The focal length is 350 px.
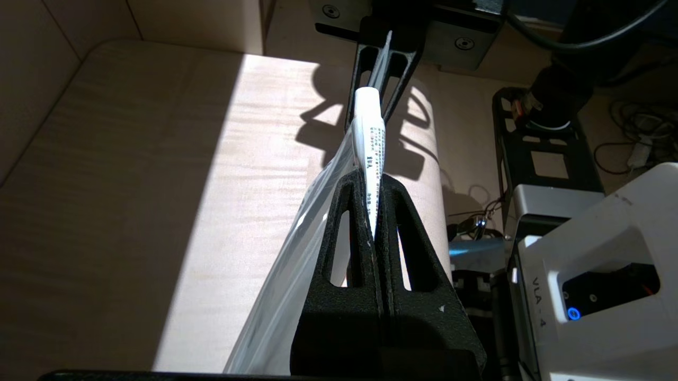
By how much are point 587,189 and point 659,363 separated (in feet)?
1.01

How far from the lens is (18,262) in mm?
238

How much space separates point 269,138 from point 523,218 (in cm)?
39.7

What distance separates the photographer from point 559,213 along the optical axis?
510mm

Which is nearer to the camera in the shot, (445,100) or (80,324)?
(80,324)

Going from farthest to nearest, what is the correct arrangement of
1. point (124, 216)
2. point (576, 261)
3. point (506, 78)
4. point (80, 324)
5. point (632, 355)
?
point (506, 78)
point (576, 261)
point (632, 355)
point (124, 216)
point (80, 324)

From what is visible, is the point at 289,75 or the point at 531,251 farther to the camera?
the point at 531,251

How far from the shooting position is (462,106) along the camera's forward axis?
145.5 cm

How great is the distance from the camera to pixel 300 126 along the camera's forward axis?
0.33 metres

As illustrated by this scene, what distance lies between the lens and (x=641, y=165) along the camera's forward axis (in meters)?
1.38

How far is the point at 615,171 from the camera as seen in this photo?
4.574ft

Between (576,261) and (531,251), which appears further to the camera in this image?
(531,251)

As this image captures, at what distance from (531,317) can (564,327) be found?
0.194 ft

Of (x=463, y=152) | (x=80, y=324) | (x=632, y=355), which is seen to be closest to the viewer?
(x=80, y=324)

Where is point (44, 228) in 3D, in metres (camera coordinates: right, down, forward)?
(-0.217, 0.023, 0.252)

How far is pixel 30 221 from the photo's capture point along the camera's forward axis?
25.3cm

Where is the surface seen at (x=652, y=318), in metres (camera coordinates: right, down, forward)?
(0.261, 0.102, 0.287)

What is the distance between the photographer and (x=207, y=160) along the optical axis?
0.975 ft

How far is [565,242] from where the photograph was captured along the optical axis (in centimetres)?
40.5

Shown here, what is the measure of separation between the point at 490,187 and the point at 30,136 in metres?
1.27

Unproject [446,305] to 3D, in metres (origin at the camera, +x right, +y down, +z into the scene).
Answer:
(0.025, 0.026, 0.082)

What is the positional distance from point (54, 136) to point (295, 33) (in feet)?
4.62

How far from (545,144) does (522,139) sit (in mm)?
41
